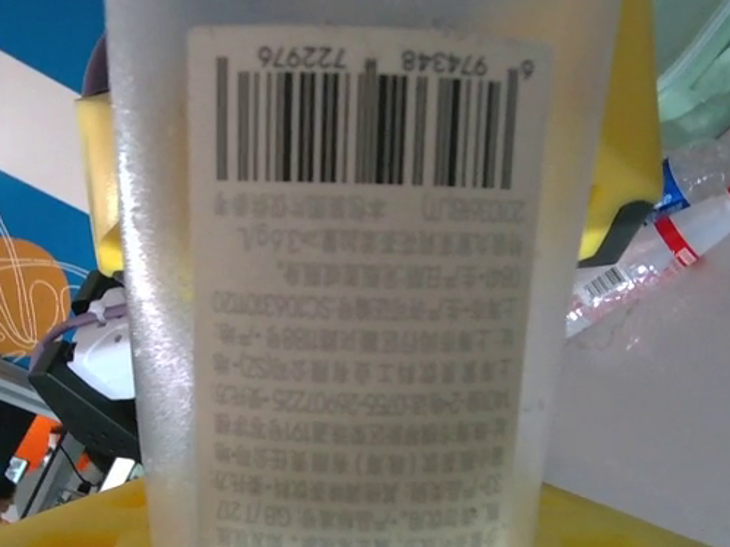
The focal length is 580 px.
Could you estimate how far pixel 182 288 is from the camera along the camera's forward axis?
0.178 ft

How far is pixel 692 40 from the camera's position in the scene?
1.724 feet

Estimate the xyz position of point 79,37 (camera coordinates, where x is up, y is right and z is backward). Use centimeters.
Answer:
(26.1, -31.4, -61.9)

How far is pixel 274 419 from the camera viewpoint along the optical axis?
54mm

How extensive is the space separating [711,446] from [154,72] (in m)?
0.486

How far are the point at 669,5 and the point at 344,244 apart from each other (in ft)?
2.174

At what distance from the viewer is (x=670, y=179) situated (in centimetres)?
52.1

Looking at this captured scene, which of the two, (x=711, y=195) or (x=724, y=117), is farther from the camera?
(x=724, y=117)

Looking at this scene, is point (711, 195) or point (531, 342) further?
point (711, 195)

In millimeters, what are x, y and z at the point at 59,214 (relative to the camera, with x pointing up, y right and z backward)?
(72, -370, -673)

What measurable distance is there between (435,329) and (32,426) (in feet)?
3.094

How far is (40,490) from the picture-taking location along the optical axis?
32.04 inches

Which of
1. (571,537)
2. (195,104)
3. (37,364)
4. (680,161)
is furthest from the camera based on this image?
(680,161)

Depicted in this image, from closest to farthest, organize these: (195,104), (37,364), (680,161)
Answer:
(195,104)
(37,364)
(680,161)

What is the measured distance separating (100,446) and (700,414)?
17.81 inches

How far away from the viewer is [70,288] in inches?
27.72

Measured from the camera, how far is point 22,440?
0.807 metres

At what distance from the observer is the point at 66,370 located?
0.344 m

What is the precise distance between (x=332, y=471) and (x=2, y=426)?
3.058 feet

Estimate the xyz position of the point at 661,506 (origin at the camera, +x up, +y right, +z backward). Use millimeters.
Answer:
(-175, 222, -437)

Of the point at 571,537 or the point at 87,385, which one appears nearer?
the point at 571,537

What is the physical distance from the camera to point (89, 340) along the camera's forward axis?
1.123 ft

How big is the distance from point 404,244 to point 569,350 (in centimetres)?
58.9
